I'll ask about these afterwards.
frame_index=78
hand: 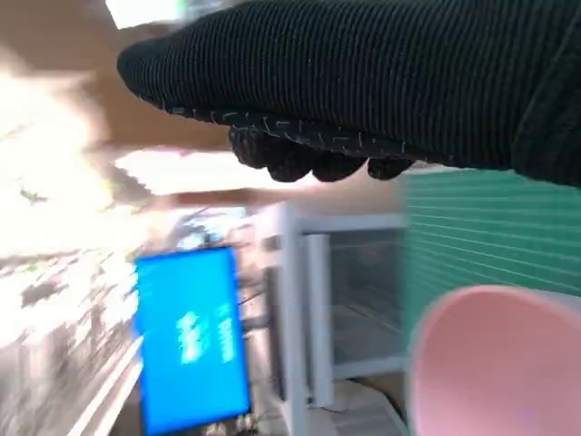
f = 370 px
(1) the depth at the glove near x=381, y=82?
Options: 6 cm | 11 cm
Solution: 6 cm
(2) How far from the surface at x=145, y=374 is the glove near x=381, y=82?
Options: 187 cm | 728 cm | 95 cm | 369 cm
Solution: 95 cm
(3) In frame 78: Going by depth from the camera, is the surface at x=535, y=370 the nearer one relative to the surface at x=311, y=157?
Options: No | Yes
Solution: No
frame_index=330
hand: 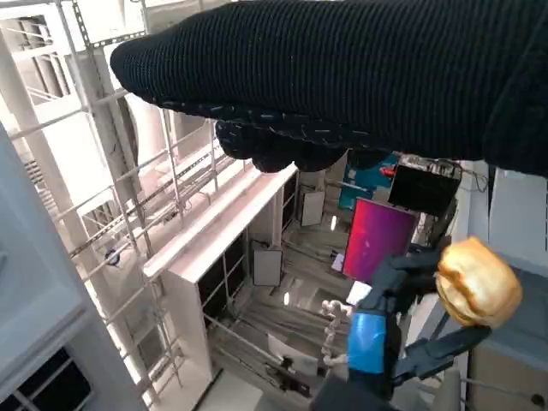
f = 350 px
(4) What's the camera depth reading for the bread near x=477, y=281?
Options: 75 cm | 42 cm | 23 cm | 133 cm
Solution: 23 cm
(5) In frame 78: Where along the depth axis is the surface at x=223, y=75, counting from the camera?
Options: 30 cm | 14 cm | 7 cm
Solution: 7 cm
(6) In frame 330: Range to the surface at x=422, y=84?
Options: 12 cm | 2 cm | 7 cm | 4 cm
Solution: 7 cm
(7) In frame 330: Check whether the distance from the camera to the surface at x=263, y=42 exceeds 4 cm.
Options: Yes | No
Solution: Yes
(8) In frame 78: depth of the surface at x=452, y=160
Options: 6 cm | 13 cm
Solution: 6 cm
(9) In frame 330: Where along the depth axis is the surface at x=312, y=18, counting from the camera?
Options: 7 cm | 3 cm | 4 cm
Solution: 7 cm
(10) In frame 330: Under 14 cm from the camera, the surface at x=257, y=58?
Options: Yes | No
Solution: Yes
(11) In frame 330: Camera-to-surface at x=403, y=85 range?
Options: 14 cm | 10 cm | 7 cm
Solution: 7 cm
